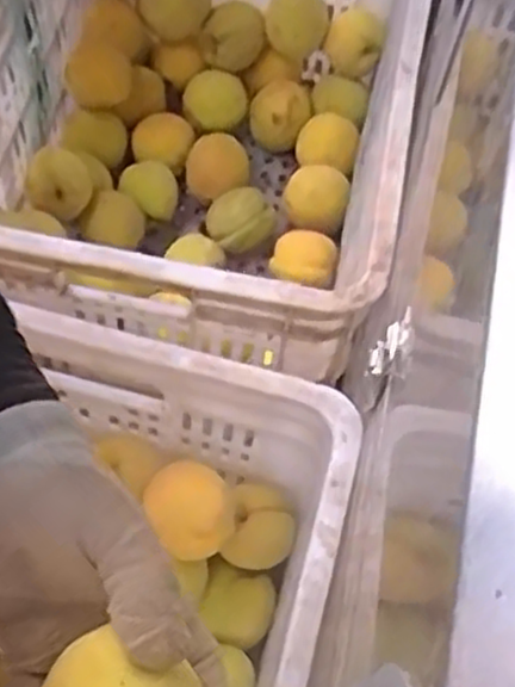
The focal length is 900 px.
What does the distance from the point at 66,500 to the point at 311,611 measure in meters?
0.202

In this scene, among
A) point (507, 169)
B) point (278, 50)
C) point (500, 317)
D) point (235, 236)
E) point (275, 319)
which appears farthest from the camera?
point (278, 50)

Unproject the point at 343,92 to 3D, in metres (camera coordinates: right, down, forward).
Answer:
(0.092, -0.269, 1.043)

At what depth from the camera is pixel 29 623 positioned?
349 mm

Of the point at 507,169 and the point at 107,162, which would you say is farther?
the point at 107,162

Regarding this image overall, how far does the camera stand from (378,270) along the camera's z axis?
2.073ft

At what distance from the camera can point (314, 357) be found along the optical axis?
2.240ft

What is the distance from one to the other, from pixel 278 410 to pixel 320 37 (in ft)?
1.828

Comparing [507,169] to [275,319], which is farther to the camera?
[275,319]

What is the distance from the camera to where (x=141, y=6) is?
3.257 feet

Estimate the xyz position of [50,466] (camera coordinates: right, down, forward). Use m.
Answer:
(-0.083, 0.049, 0.355)

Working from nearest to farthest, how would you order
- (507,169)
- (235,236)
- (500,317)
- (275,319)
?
(500,317) → (507,169) → (275,319) → (235,236)

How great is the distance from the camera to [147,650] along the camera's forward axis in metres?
0.310

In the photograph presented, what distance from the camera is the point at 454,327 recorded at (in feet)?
2.027

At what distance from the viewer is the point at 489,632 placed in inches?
9.10

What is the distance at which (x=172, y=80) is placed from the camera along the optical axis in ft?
3.354

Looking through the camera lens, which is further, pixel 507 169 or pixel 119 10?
pixel 119 10

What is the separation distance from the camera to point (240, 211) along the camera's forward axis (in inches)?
36.35

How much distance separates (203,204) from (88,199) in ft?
0.485

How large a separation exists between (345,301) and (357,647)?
0.760 feet

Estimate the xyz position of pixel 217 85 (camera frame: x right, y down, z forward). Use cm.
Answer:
(-4.5, -27.4, 102.2)

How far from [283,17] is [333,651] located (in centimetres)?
71.1

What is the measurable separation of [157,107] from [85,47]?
0.099m
